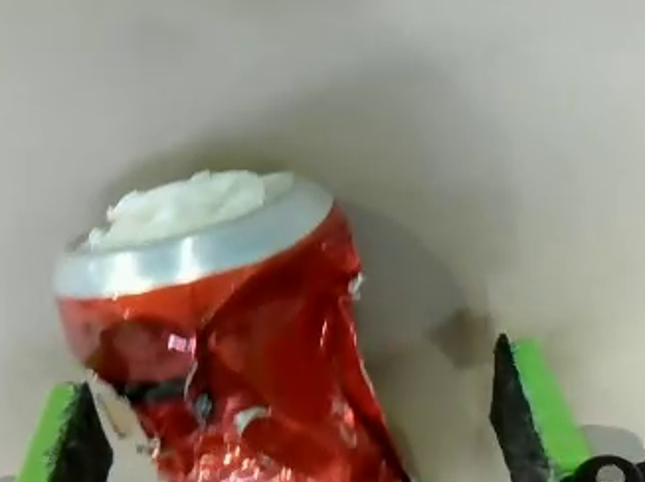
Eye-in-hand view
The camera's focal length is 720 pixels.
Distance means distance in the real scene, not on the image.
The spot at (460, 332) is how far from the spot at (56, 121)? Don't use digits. ten centimetres
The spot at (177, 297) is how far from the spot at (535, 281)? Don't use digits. eight centimetres
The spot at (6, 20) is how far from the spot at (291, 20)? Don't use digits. six centimetres
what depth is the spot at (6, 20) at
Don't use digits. fourteen centimetres
